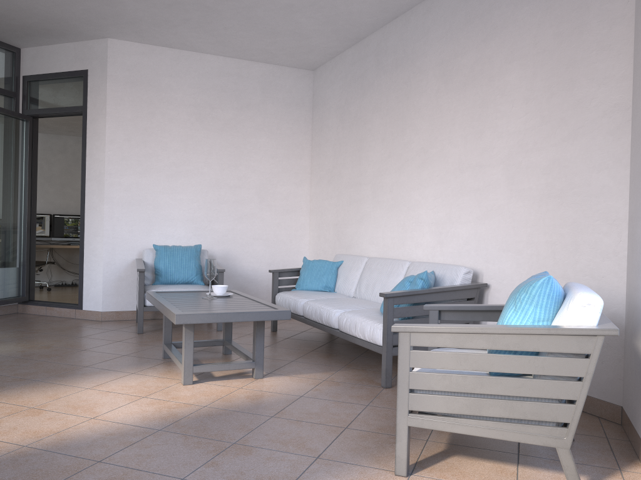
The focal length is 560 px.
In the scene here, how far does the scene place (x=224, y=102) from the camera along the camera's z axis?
6176 millimetres

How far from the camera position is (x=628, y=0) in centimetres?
290

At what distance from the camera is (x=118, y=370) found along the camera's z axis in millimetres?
3735

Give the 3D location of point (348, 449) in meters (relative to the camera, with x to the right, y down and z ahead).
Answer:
(0.13, 0.93, 2.46)

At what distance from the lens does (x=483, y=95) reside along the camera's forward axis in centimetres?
389

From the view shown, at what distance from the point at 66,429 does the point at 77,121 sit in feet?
23.1

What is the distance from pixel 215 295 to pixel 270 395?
110 cm

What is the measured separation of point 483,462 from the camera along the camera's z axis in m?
2.36

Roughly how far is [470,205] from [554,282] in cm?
189

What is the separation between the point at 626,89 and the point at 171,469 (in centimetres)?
285

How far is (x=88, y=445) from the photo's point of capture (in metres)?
2.43

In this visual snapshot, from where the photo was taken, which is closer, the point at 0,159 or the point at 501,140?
the point at 501,140

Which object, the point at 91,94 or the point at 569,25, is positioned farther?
the point at 91,94

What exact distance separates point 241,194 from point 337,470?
4.40 metres

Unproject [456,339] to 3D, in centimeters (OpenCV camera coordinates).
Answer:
(52, 38, 212)

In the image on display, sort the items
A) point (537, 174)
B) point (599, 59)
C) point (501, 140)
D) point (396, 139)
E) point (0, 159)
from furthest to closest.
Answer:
point (0, 159), point (396, 139), point (501, 140), point (537, 174), point (599, 59)

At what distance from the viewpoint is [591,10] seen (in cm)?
310

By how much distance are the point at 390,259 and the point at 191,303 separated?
1725 mm

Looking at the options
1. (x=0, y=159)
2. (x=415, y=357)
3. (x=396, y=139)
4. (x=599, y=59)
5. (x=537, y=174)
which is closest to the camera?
(x=415, y=357)

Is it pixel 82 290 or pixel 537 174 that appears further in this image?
pixel 82 290

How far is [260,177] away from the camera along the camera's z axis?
20.9ft

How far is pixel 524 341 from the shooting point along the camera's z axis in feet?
6.68

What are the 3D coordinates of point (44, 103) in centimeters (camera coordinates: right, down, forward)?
(-298, -148, 599)
